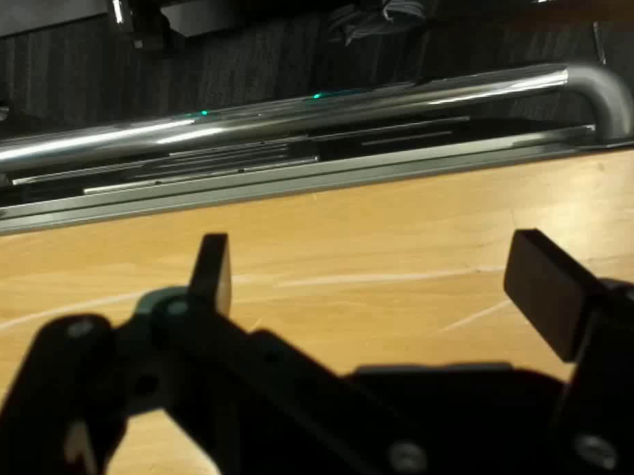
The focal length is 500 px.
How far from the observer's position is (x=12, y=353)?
1.229 ft

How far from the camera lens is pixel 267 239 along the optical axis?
35.6cm

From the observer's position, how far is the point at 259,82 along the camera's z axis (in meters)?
1.09

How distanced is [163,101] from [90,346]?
1.08 meters

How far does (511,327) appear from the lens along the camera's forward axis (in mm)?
379

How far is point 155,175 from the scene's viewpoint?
0.39 metres

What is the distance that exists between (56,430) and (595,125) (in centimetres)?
38.5

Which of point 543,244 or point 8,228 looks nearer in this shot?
point 543,244

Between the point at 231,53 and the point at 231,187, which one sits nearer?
the point at 231,187

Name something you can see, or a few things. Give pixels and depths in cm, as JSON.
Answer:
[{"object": "metal handle", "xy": [267, 121], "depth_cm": 36.3}]

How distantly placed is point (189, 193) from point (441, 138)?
0.19 metres

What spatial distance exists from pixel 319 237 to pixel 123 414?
254 millimetres

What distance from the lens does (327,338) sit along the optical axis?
0.38 m

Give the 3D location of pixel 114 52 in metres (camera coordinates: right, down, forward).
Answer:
(-0.432, -0.395, 1.059)

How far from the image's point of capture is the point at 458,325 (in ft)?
1.24

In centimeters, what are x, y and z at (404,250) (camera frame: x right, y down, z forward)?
(6.2, 1.0, 36.1)

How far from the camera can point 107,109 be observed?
42.97 inches

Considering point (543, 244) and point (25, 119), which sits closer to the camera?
point (543, 244)
